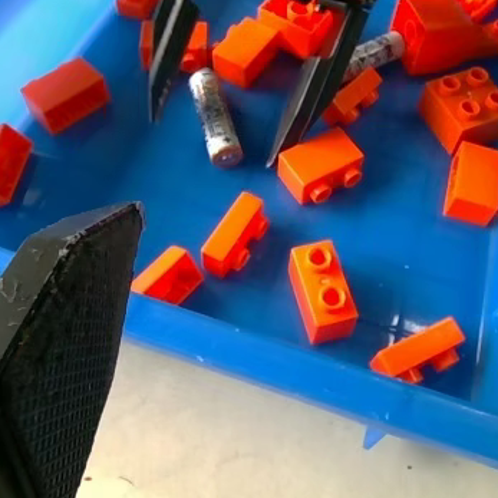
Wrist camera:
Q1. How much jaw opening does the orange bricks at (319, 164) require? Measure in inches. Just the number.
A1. 0.9

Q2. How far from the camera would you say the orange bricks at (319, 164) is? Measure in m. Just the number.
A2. 0.218

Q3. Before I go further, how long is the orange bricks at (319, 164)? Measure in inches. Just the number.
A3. 1.3

